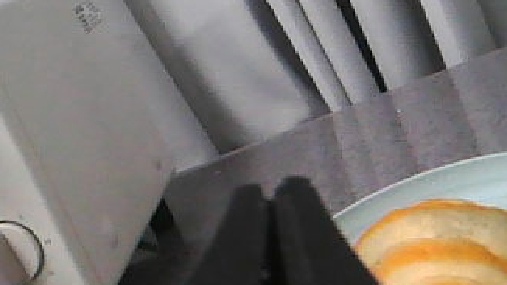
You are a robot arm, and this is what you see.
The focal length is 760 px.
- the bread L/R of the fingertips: right
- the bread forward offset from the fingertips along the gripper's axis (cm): 13.6
